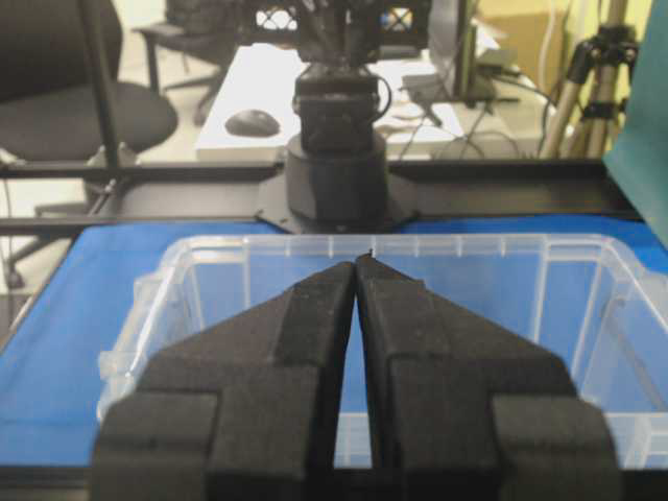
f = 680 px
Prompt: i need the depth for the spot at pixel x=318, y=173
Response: The range from the camera to the spot at pixel x=318, y=173 is 65.3cm.

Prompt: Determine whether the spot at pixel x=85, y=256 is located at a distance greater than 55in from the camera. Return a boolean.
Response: false

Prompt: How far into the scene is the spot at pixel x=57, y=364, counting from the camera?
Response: In camera coordinates, the spot at pixel x=57, y=364 has a depth of 51.6cm.

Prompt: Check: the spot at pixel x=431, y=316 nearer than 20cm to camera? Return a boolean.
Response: true

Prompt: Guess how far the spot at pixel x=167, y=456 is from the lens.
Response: The range from the camera to the spot at pixel x=167, y=456 is 7.9cm.

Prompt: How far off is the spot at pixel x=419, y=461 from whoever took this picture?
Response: From the viewpoint of this photo, the spot at pixel x=419, y=461 is 7.7cm away.

